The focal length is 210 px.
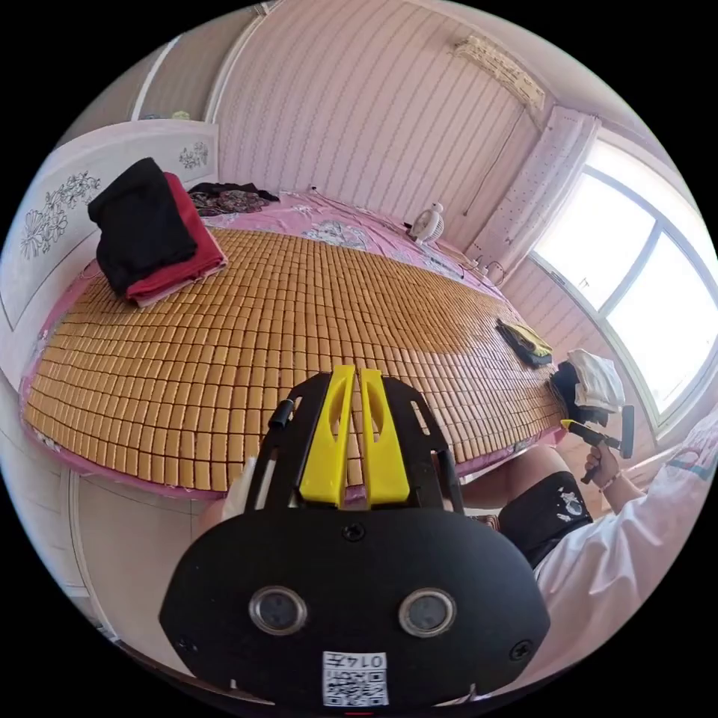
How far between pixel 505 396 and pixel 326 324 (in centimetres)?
52.1

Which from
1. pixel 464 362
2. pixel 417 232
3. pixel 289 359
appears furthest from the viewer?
pixel 417 232

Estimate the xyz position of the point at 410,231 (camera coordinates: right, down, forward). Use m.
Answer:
(0.326, -0.901, 1.233)

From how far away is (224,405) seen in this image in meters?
0.26

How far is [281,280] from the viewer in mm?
487

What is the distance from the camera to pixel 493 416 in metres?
0.45

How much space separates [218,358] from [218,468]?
6.97 inches

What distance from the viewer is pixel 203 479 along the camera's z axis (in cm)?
19.9

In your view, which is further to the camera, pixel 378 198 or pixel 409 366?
pixel 378 198

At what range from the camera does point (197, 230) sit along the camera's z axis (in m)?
0.33

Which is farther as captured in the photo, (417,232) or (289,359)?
(417,232)

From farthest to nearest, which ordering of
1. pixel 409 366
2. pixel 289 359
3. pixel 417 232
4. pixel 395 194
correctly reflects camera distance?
1. pixel 395 194
2. pixel 417 232
3. pixel 409 366
4. pixel 289 359

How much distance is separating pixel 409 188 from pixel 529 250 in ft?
3.89

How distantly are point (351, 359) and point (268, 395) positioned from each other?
0.555 feet

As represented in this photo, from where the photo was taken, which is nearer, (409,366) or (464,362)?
(409,366)

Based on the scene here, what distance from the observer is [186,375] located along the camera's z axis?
26.3cm

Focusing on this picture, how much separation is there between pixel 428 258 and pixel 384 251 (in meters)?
0.35

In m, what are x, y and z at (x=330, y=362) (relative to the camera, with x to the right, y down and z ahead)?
(-0.059, -0.005, 0.381)

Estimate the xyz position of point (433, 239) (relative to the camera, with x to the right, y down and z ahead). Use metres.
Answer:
(0.462, -0.818, 1.188)

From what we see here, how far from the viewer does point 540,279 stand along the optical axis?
4.367 feet

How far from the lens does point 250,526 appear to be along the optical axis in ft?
0.14

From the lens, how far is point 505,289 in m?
1.64

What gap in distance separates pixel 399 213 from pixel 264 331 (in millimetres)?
1894
